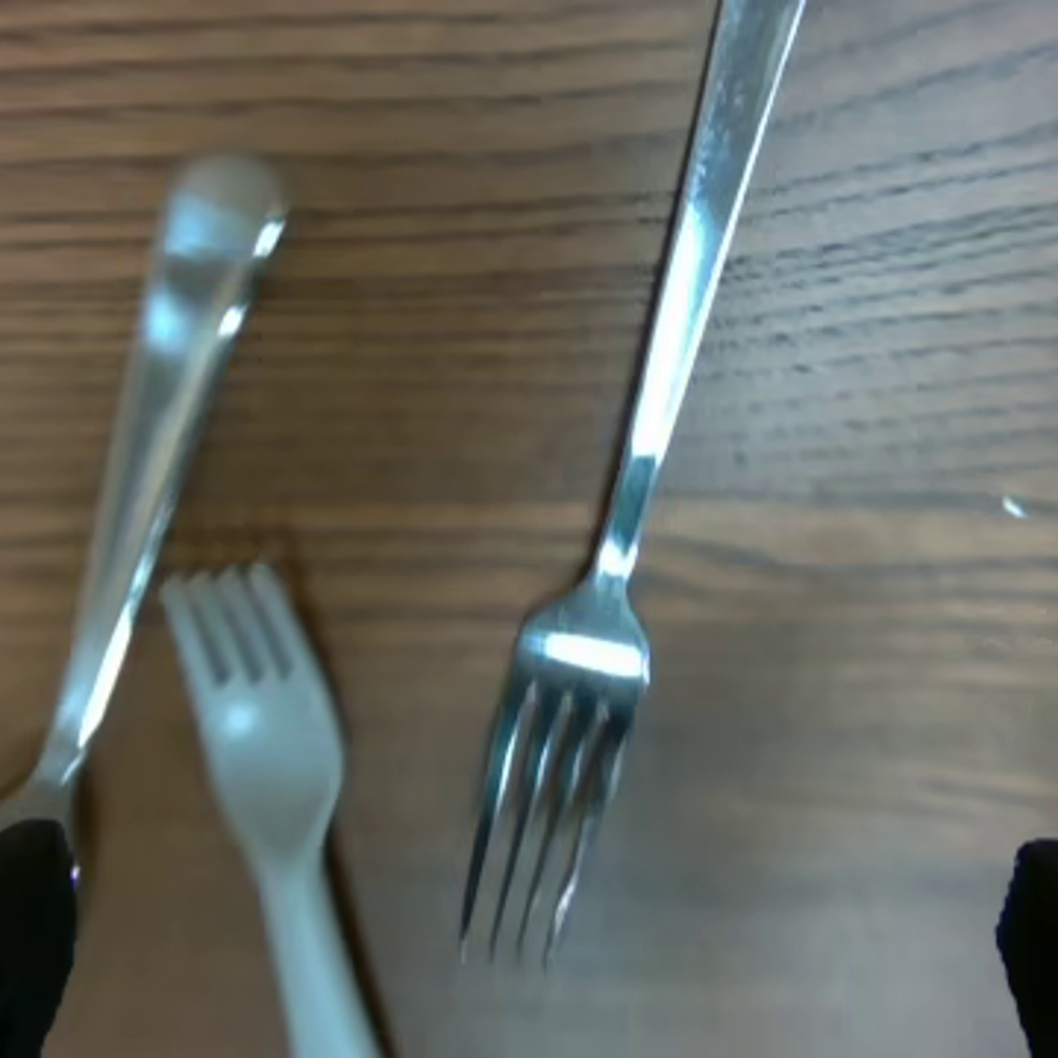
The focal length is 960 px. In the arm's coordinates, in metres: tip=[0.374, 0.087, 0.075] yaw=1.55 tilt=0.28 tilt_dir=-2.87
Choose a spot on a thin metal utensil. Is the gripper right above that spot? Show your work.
Thin metal utensil: pixel (583, 650)
Where the gripper would land: (575, 637)
Error right in the image ≈ 0.002 m
Error up in the image ≈ -0.002 m
Image right, in the arm's axes = (cos(yaw), sin(yaw)) = (cos(1.55), sin(1.55)) = (0.021, 1.000)
Image up, in the arm's axes = (-sin(yaw), cos(yaw)) = (-1.000, 0.021)
Move = error right * image right + error up * image up = 0.002 * (0.021, 1.000) + (-0.002) * (-1.000, 0.021) = (0.002, 0.002) m
New position = tip + move = (0.374, 0.087) + (0.002, 0.002) = (0.376, 0.089) m
Distance to move = sqrt(0.002^2 + 0.002^2) = 0.003 m
Lined up (within 0.02 m)? 0.003 < 0.02, so yes
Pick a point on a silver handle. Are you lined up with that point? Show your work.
Silver handle: pixel (712, 180)
Where the gripper would land: (575, 637)
Error right in the image ≈ 0.021 m
Error up in the image ≈ 0.079 m
Image right, in the arm's axes = (cos(yaw), sin(yaw)) = (cos(1.55), sin(1.55)) = (0.021, 1.000)
Image up, in the arm's axes = (-sin(yaw), cos(yaw)) = (-1.000, 0.021)
Move = error right * image right + error up * image up = 0.021 * (0.021, 1.000) + 0.079 * (-1.000, 0.021) = (-0.079, 0.023) m
New position = tip + move = (0.374, 0.087) + (-0.079, 0.023) = (0.295, 0.110) m
Distance to move = sqrt((-0.079)^2 + 0.023^2) = 0.082 m
Lined up (within 0.02 m)? 0.082 >= 0.02, so no
